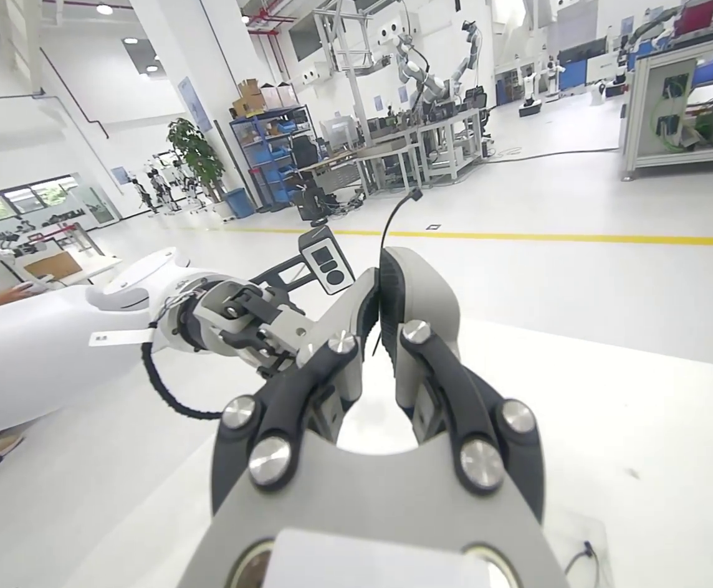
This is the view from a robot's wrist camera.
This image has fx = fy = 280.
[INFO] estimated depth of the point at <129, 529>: 41.9 centimeters
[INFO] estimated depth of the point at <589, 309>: 131.1 centimeters
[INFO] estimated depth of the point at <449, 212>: 280.9 centimeters
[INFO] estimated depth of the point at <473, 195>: 300.3 centimeters
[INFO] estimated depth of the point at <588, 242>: 171.7 centimeters
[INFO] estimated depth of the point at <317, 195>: 378.2 centimeters
